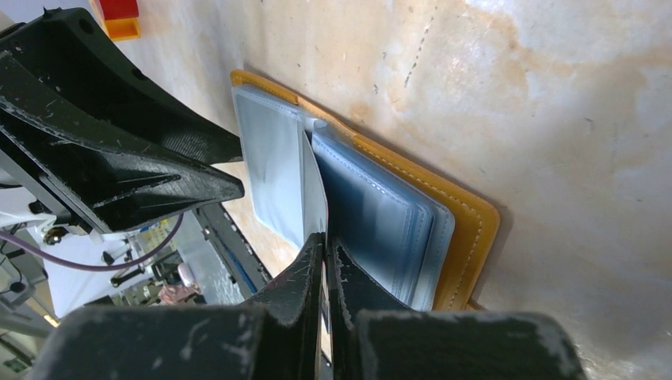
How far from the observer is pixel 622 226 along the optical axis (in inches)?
2.85

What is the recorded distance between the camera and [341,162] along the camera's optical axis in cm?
12.6

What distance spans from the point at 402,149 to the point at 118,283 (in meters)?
3.274

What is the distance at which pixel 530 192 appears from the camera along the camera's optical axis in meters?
0.086

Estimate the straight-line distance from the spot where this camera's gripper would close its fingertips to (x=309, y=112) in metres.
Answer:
0.057

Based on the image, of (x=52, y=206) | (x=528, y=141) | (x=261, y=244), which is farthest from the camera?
(x=261, y=244)

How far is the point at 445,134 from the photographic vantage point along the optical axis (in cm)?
10.0

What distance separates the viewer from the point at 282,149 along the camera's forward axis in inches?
6.76

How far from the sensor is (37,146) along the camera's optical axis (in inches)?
6.19

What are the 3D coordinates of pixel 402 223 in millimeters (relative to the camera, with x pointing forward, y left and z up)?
(112, -21, -10)

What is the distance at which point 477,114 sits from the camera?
0.295 feet

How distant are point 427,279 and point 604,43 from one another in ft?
0.261

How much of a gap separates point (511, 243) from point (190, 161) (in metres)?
0.160

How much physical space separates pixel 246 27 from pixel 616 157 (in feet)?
0.545

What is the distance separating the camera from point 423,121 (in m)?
0.105

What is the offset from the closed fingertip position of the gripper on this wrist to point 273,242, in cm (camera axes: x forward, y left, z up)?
(12.3, 4.6, -1.9)

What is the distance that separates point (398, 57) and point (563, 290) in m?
0.079

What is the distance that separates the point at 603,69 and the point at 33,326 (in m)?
1.028

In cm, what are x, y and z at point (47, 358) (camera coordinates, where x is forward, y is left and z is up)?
(3.1, 2.6, -1.5)

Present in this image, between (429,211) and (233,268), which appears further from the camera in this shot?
(233,268)

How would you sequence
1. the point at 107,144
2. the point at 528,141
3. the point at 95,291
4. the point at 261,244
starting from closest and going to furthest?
1. the point at 528,141
2. the point at 107,144
3. the point at 261,244
4. the point at 95,291

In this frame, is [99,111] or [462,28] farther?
[99,111]

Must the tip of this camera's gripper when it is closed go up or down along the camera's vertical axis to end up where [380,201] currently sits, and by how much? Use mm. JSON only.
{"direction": "up", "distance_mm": 17}

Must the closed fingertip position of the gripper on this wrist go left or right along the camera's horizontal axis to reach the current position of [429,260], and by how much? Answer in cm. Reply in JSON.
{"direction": "right", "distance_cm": 3.4}

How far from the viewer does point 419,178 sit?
111mm

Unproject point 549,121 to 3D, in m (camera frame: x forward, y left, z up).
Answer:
(0.076, -0.048, 0.016)

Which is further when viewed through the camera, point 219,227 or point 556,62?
point 219,227
